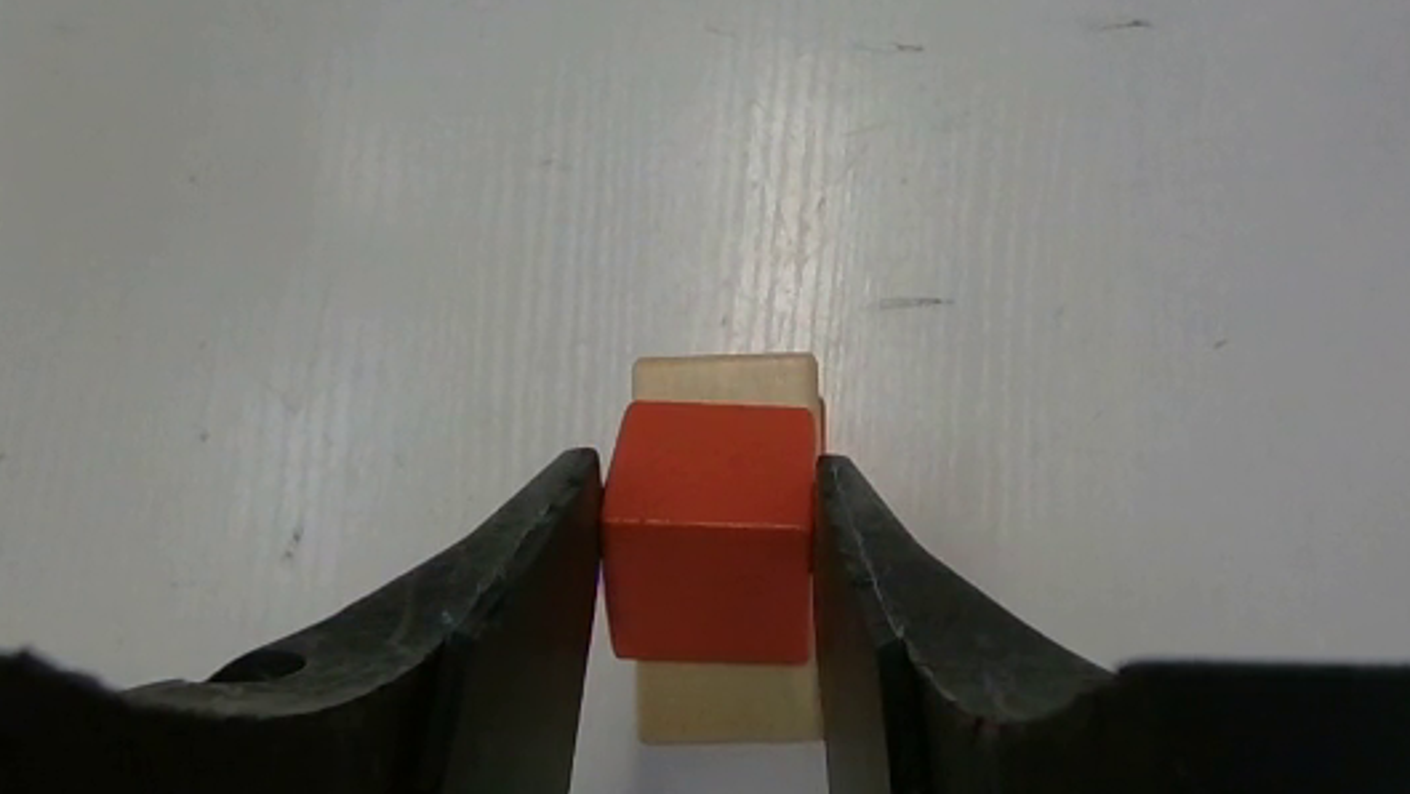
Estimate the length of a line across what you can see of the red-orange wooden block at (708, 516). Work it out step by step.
Actual size: about 3.7 cm
Edges: (703, 659), (713, 406)
Size in pixels = sqrt((713 - 703)^2 + (659 - 406)^2) = 253 px
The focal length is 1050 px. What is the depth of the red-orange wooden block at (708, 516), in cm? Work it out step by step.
Depth = focal length * actual size / size in pixels = 1050 * 3.7 / 253 = 15.4 cm
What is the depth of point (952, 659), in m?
0.077
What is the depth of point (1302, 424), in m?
0.231
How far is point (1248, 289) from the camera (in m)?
0.238
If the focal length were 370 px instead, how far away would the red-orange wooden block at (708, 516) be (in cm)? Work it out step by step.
Depth = focal length * actual size / size in pixels = 370 * 3.7 / 253 = 5.4 cm
